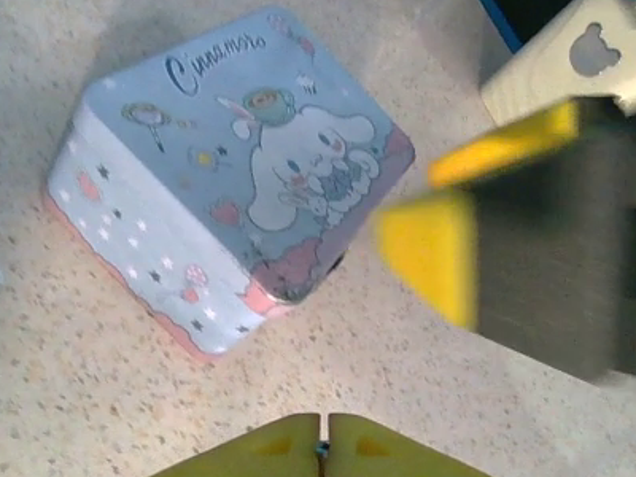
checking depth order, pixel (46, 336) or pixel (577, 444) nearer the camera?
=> pixel (46, 336)
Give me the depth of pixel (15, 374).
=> about 25.6 centimetres
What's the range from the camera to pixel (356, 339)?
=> about 37.8 centimetres
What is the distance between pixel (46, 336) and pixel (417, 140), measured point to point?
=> about 36.1 centimetres
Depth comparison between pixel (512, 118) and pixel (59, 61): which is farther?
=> pixel (512, 118)
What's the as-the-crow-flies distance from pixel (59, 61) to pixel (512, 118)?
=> about 45.0 centimetres
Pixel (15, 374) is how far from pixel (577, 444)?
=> about 38.4 centimetres
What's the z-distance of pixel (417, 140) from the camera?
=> about 53.8 centimetres
